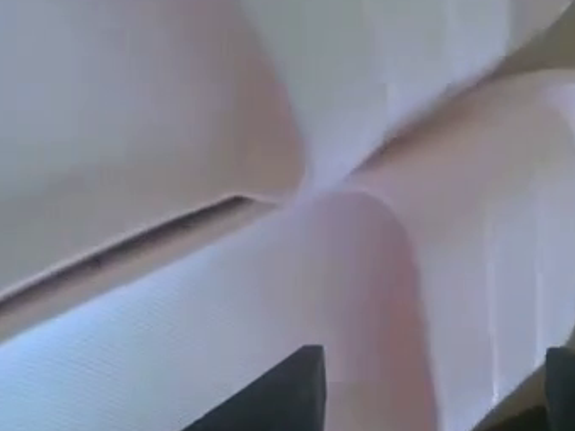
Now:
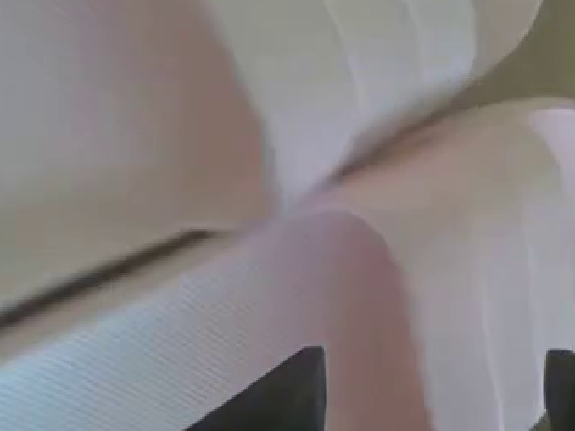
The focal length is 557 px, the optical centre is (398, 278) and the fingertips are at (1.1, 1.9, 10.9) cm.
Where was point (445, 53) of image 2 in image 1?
[476, 42]
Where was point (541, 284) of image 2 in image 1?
[548, 259]
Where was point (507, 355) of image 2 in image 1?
[507, 328]
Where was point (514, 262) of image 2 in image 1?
[524, 240]
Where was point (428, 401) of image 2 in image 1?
[431, 365]
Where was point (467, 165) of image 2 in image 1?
[491, 148]
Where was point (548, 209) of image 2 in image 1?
[561, 192]
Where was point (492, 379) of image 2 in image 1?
[492, 340]
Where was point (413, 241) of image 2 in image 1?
[429, 225]
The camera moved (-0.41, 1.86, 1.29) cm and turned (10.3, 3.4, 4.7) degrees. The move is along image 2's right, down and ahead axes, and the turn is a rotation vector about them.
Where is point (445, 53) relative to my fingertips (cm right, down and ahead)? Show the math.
Same point in image 1: (476, 42)
Lens distortion: small
With the camera's turn undone = (476, 42) rotated by (-10.3, -3.4, -4.7) degrees = (425, 150)
Parallax in y = 150 - 53 = 97 px
Pixels from centre = 150 - 278 = -128 px
Depth = (focal length * move down - pixels from centre * move ahead) / parallax = (557 * 1.86 - (-128) * 1.29) / 97 = (1036.02 - (-165.12)) / 97 = 1201.14 / 97 = 12.4 cm
Right of the camera = (x - centre x) * depth / focal length = (445 - 398) * 12.4 / 557 = 1.0 cm
Down from the camera = (y - centre y) * depth / focal length = (53 - 278) * 12.4 / 557 = -5.0 cm
From the fingertips = (right, down, depth) - fingertips = (1.0, -5.0, 12.4) - (1.1, 1.9, 10.9) = (-0.1, -6.9, 1.5) cm
Would closing now pinch that exact spot? no
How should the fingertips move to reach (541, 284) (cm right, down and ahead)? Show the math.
Same point in image 1: (548, 259)
Lens distortion: small
With the camera's turn undone = (548, 259) rotated by (-10.3, -3.4, -4.7) degrees = (516, 348)
Parallax in y = 348 - 284 = 64 px
Pixels from centre = 348 - 278 = 70 px
Depth = (focal length * move down - pixels from centre * move ahead) / parallax = (557 * 1.86 - 70 * 1.29) / 64 = (1036.02 - 90.3) / 64 = 945.72 / 64 = 14.8 cm
Right of the camera = (x - centre x) * depth / focal length = (541 - 398) * 14.8 / 557 = 3.8 cm
Down from the camera = (y - centre y) * depth / focal length = (284 - 278) * 14.8 / 557 = 0.2 cm
From the fingertips = (right, down, depth) - fingertips = (3.8, 0.2, 14.8) - (1.1, 1.9, 10.9) = (2.7, -1.7, 3.9) cm
Would closing now pinch that exact spot? no
